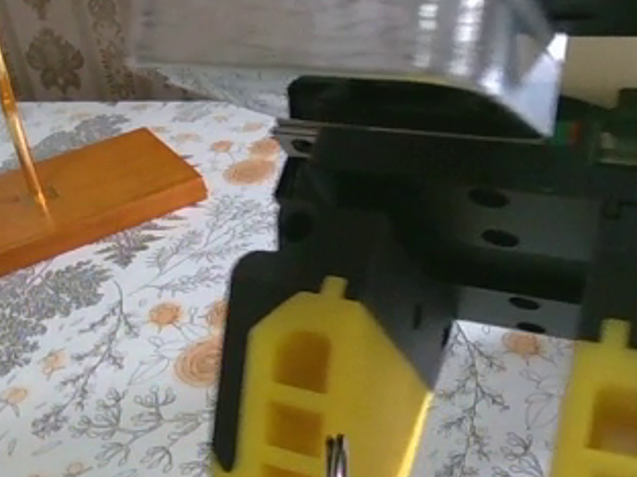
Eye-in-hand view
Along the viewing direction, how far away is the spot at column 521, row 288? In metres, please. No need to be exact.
about 0.16 metres
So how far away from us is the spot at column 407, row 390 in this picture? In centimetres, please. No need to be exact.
about 16 centimetres
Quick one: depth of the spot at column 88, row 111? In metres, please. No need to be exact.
about 0.75 metres
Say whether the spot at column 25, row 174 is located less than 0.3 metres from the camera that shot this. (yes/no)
no
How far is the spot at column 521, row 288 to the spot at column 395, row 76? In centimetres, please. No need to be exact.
about 10 centimetres
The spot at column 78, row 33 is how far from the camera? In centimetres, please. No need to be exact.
about 80 centimetres
